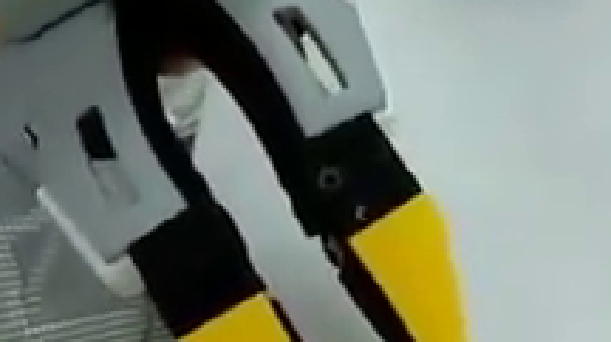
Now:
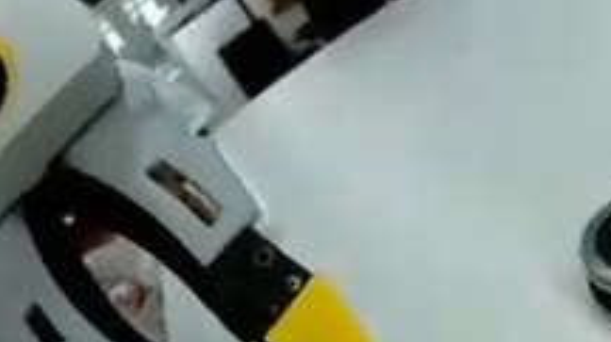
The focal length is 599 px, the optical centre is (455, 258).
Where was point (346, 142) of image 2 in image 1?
[441, 69]
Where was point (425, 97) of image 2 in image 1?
[536, 55]
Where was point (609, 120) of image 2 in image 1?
out of view
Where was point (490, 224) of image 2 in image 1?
[580, 207]
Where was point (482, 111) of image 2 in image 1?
[593, 92]
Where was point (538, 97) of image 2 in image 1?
out of view
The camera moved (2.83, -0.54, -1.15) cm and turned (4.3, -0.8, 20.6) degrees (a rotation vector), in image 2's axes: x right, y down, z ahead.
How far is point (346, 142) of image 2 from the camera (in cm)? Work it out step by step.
Same point in image 1: (441, 69)
Lens distortion: too large to triangulate
Depth by eye ≈ 34.6 cm
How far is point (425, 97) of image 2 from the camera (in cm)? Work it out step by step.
Same point in image 1: (536, 55)
Lens distortion: too large to triangulate
Depth by eye ≈ 33.8 cm
